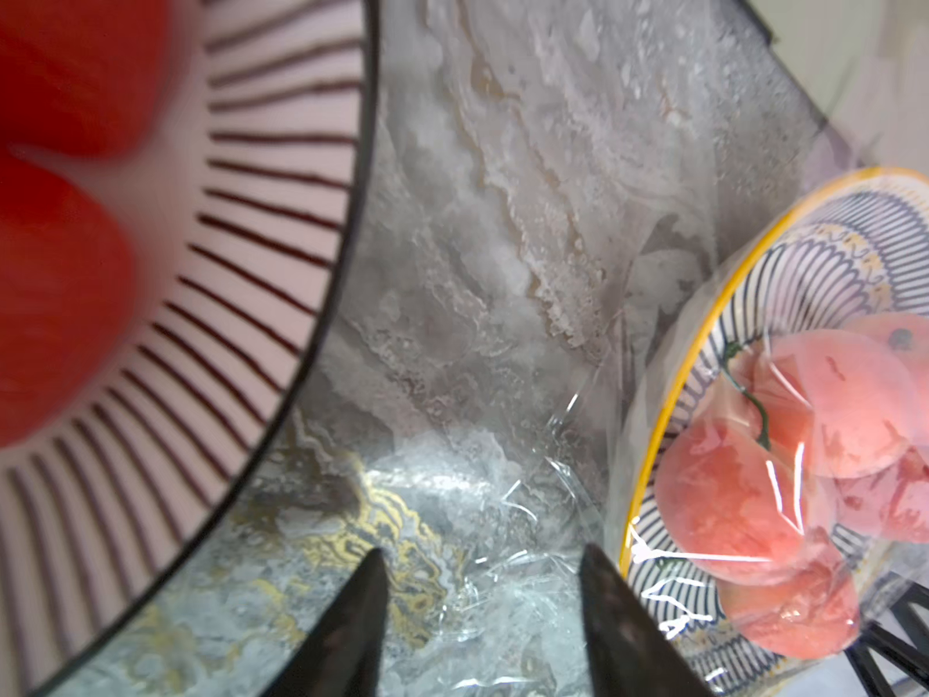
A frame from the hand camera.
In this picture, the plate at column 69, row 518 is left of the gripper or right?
left
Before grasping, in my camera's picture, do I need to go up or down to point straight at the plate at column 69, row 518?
up
